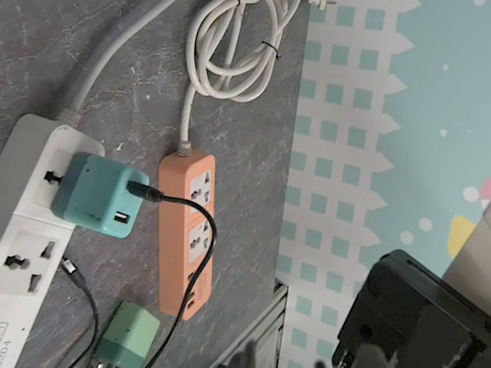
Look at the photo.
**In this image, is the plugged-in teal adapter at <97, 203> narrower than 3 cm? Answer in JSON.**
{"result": false}

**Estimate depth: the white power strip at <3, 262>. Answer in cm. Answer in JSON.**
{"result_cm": 25.6}

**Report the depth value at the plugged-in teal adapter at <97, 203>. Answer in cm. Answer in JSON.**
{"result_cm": 26.8}

